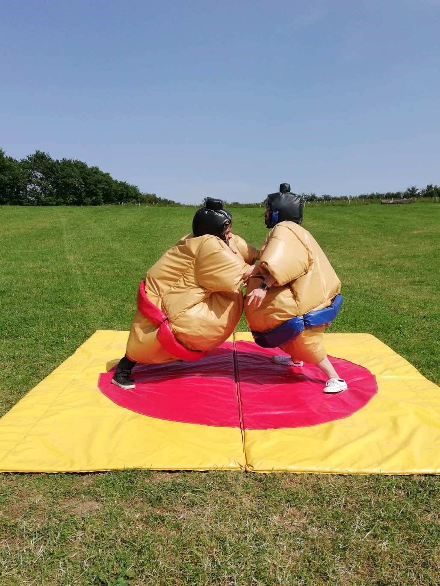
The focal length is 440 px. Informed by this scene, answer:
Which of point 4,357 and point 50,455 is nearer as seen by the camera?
point 50,455

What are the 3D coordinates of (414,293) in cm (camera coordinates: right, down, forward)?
(363, 2, 826)

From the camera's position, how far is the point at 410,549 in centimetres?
211

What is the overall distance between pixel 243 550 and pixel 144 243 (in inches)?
537

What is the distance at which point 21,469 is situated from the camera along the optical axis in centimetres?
262

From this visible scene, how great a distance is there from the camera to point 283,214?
11.9 ft

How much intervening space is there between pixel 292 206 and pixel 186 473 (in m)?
2.20

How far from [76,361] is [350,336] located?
10.2 ft

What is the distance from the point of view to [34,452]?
2.78 meters

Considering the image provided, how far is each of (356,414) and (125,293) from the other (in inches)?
225

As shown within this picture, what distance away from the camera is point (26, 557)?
2.03m

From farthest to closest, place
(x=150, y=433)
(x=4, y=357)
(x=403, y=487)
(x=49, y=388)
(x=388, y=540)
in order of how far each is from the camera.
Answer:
1. (x=4, y=357)
2. (x=49, y=388)
3. (x=150, y=433)
4. (x=403, y=487)
5. (x=388, y=540)

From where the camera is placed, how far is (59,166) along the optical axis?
5556 centimetres

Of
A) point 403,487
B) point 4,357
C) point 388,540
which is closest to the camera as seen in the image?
point 388,540

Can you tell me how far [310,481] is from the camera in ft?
8.48

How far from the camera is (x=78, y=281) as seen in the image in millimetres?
9164

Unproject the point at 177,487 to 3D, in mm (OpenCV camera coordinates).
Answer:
(-244, 1107, 2520)

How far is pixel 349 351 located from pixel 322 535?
2758 mm

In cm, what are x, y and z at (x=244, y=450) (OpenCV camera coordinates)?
(16, 101, 284)

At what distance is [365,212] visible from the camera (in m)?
24.8

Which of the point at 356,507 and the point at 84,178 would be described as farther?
the point at 84,178

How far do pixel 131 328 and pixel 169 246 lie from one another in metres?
11.4

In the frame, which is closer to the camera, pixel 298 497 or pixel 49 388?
pixel 298 497
